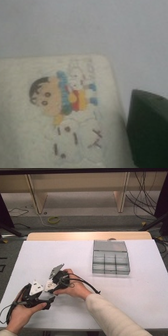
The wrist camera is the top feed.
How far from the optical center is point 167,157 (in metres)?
0.079

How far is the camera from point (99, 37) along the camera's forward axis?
0.144 meters

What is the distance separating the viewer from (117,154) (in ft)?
0.312

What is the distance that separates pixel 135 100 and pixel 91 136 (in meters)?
0.027

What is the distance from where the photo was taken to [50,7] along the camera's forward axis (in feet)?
0.486

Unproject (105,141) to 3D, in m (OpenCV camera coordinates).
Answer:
(0.007, 0.021, 0.097)

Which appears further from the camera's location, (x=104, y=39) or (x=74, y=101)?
(x=104, y=39)

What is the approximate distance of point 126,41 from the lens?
14.6 centimetres

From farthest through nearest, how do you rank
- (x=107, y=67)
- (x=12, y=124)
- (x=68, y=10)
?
(x=68, y=10), (x=107, y=67), (x=12, y=124)

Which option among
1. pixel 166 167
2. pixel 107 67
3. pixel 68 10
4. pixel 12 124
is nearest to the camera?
pixel 166 167

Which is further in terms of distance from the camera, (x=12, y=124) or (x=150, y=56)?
(x=150, y=56)

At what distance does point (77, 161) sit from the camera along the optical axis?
0.106 meters

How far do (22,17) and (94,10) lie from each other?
4.0cm

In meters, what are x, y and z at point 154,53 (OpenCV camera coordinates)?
(0.034, -0.016, 0.145)

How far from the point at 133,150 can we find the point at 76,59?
51mm

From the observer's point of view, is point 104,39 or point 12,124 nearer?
point 12,124

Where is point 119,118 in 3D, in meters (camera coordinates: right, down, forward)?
(0.013, 0.013, 0.102)

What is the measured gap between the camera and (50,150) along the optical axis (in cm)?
10.5

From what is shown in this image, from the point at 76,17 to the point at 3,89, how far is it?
0.201 ft

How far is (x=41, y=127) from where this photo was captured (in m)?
0.108

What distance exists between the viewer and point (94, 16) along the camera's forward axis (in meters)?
0.151

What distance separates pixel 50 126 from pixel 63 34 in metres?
0.054
